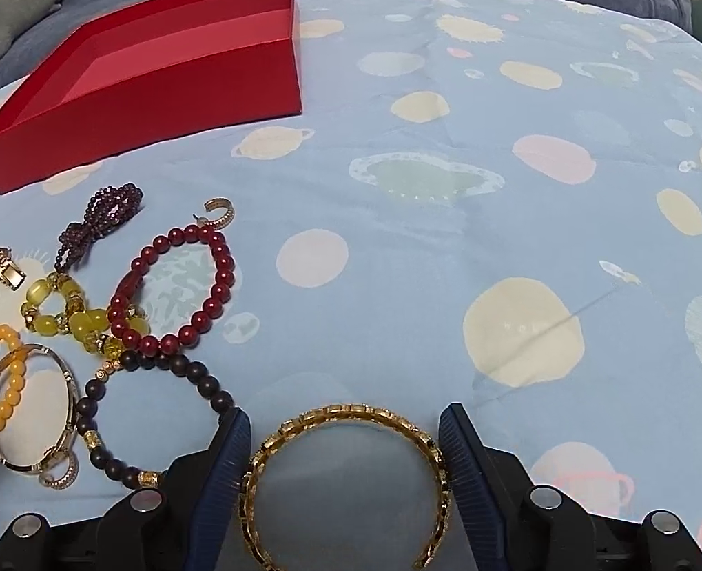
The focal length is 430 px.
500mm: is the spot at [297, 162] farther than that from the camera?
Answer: No.
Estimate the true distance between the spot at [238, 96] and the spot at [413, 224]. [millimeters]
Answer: Around 131mm.
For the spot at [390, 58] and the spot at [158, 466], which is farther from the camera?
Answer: The spot at [390, 58].
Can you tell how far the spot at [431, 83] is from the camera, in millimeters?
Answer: Around 256mm.
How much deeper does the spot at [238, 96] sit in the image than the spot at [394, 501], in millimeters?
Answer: Around 107mm.
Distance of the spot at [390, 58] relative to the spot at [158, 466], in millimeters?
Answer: Around 293mm.
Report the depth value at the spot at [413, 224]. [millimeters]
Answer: Around 181mm.
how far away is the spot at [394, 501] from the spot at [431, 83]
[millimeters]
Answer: Around 245mm.
